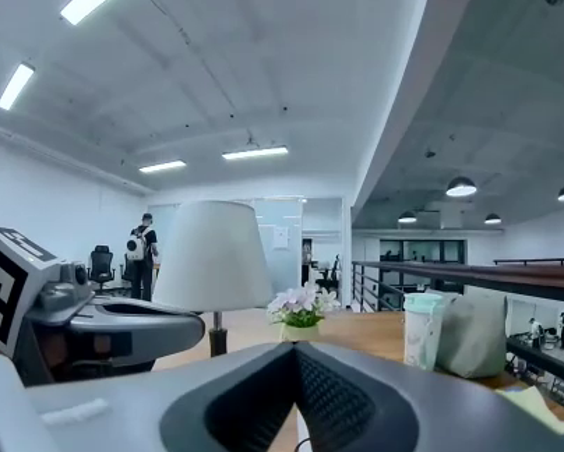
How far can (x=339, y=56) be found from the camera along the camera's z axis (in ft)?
7.608

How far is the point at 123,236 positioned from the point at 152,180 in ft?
5.385

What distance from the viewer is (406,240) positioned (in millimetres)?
5350

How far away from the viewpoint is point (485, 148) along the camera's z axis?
3038 mm

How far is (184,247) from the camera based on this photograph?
296mm

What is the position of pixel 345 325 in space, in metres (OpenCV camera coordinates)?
(0.246, 0.391, 0.749)

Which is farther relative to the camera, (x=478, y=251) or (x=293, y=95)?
(x=478, y=251)

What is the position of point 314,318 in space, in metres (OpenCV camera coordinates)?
(0.087, 0.253, 0.537)

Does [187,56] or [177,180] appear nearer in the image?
[187,56]

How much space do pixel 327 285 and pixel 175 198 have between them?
444.5 cm

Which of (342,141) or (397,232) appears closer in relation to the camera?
(342,141)

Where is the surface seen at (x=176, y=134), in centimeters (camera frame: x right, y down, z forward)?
(-232.7, -202.0, 425.9)

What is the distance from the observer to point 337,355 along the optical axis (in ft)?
0.286

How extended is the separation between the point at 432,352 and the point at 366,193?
3333 mm

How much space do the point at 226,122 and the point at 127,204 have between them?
11.463 feet

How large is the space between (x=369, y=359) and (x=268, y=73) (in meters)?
3.530

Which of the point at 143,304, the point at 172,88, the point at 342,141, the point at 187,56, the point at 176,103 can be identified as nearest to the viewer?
the point at 143,304

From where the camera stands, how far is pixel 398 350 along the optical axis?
49.0 centimetres

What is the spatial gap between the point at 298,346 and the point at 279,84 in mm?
3638

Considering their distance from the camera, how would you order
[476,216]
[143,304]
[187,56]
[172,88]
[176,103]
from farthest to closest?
1. [476,216]
2. [176,103]
3. [172,88]
4. [187,56]
5. [143,304]

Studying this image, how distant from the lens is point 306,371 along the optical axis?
0.090 m

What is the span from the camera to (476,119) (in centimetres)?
243.7

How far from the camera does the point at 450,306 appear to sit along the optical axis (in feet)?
1.259
